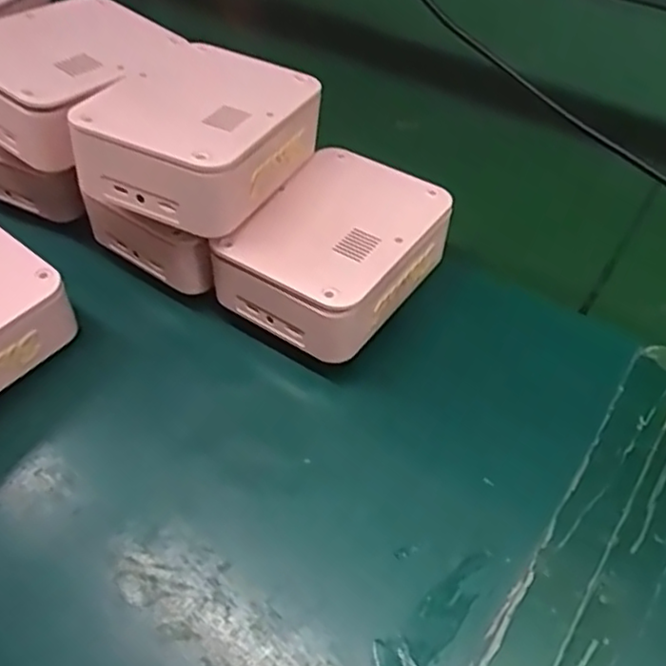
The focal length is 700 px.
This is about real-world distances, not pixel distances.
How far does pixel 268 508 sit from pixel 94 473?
10.9cm

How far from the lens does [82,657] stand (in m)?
0.336

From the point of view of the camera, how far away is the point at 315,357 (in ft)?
1.272

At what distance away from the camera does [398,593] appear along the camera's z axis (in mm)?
336

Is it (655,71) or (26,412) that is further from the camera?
(655,71)

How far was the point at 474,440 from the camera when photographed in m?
0.382

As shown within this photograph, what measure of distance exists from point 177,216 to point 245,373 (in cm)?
14.2

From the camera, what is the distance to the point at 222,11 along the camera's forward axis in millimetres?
1191

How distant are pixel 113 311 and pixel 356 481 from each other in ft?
0.634

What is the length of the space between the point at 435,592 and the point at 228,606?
0.099 metres

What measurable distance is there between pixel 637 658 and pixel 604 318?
203 mm

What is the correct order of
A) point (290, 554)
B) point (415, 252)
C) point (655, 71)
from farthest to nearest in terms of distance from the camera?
point (655, 71) > point (415, 252) > point (290, 554)

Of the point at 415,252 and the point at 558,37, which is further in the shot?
the point at 558,37

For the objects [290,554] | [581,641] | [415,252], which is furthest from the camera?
[415,252]

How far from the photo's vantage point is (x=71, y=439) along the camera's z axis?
1.374 ft

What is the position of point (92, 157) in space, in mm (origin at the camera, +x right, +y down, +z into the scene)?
(-126, -92, 369)

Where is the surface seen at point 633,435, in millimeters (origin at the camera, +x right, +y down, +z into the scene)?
(160, 54, 373)

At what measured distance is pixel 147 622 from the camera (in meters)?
0.335

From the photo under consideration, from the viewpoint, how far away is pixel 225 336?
1.576 feet

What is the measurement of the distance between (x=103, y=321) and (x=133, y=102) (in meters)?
0.137

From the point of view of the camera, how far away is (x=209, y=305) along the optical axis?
0.434m

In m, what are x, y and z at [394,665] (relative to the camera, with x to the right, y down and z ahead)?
(0.028, 0.150, 0.317)
